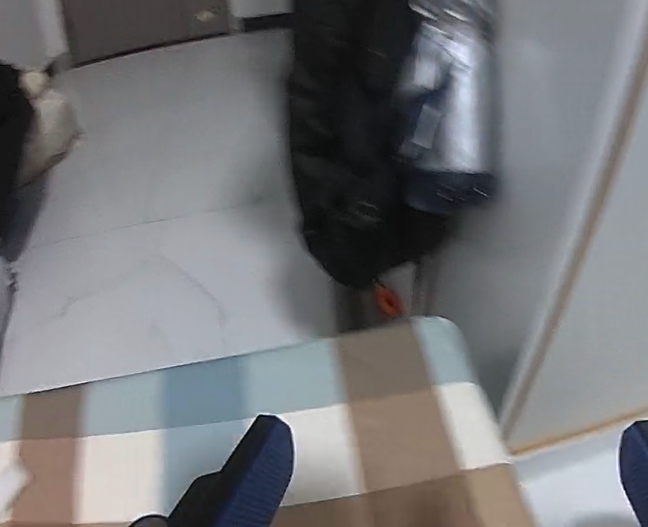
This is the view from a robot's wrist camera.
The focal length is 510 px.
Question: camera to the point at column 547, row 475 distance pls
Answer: 25.1in

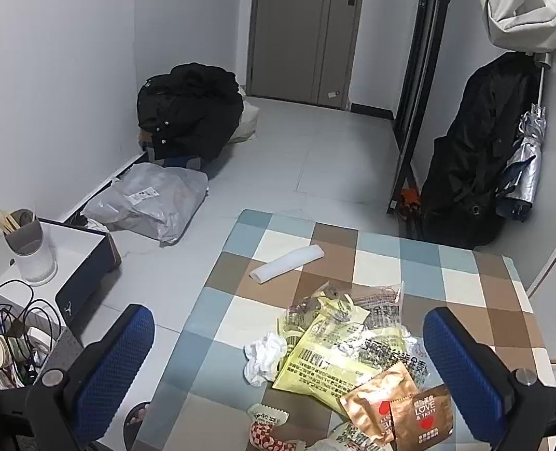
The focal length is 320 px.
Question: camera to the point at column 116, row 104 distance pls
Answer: 42.0in

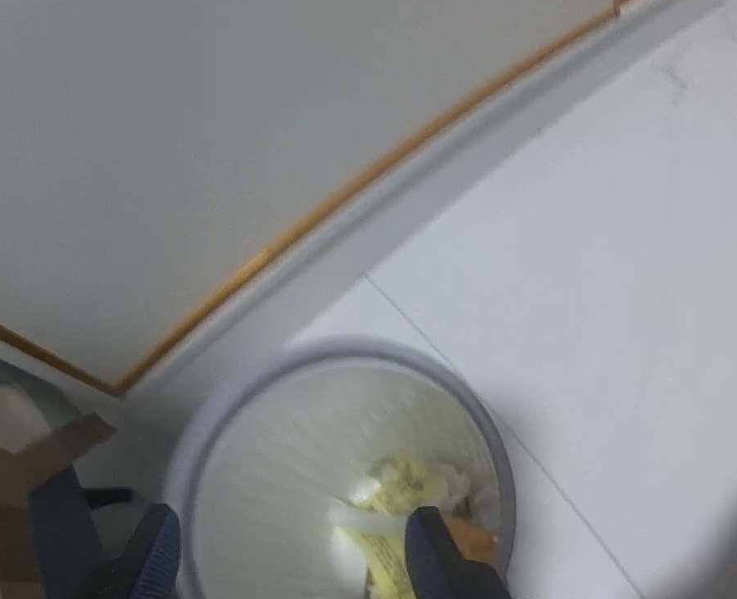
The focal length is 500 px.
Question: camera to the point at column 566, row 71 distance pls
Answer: 21.5in

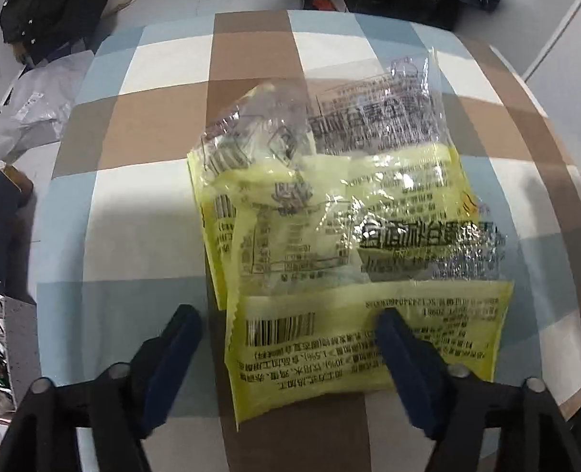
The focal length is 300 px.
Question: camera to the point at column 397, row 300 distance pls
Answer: 3.9in

